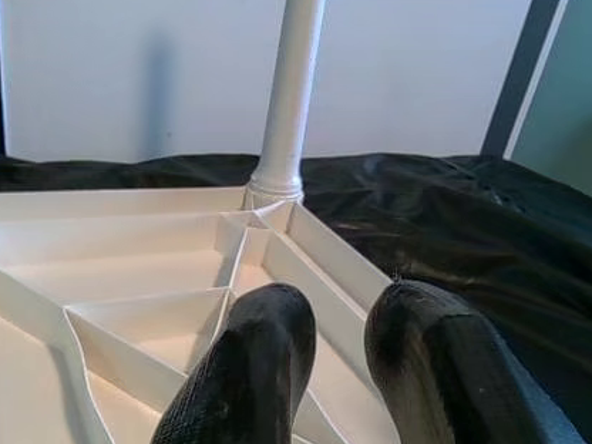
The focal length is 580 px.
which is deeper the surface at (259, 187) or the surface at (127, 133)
The surface at (127, 133).
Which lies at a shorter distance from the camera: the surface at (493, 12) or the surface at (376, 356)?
The surface at (376, 356).
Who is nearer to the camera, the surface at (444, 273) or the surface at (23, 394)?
The surface at (23, 394).
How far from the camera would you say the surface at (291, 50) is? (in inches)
18.9 in.
